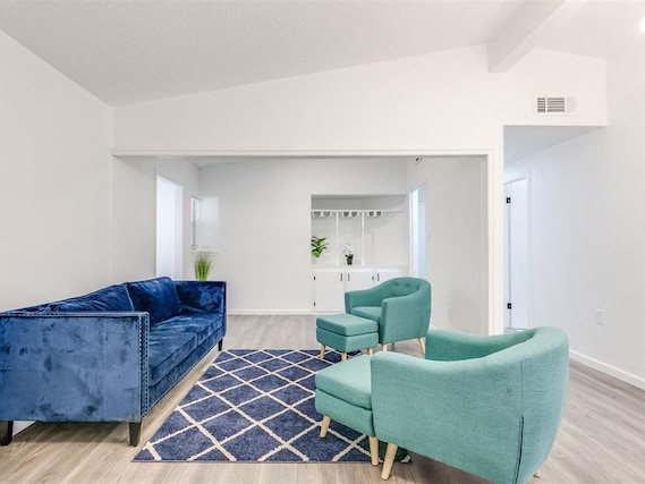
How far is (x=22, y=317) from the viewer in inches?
73.4

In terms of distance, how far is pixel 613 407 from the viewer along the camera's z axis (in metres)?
2.56

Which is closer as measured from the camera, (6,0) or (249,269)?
(6,0)

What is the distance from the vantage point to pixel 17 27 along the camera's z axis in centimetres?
198

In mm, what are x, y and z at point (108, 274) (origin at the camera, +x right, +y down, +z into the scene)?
(-1941, 298, 3073)

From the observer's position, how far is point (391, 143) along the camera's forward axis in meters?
3.14

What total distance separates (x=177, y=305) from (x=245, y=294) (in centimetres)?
226

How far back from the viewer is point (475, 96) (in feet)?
10.4

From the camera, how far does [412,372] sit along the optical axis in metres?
1.58

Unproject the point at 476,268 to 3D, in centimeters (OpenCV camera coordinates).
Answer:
(153, 26, 356)

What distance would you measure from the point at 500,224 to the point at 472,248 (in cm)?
57

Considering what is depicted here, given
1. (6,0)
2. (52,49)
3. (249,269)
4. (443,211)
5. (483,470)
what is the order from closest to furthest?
(483,470) < (6,0) < (52,49) < (443,211) < (249,269)

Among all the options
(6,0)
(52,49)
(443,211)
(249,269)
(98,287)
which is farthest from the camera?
(249,269)

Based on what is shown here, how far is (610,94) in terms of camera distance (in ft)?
10.3

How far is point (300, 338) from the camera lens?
4.30 meters

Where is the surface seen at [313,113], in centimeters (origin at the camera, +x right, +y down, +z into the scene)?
(-9, -116, 315)

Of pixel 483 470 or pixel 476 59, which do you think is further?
pixel 476 59

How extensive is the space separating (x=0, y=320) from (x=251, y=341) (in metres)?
2.57

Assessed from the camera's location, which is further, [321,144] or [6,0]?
[321,144]

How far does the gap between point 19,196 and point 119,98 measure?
51.1 inches

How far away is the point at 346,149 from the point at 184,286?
2248 mm

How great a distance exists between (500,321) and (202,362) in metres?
2.78

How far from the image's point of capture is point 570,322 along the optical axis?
3648 mm
